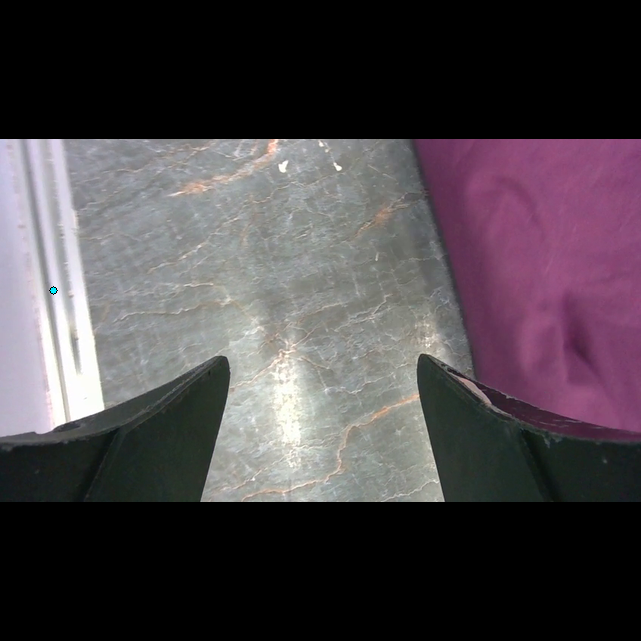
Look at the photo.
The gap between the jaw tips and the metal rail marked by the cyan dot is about 31.7 cm.
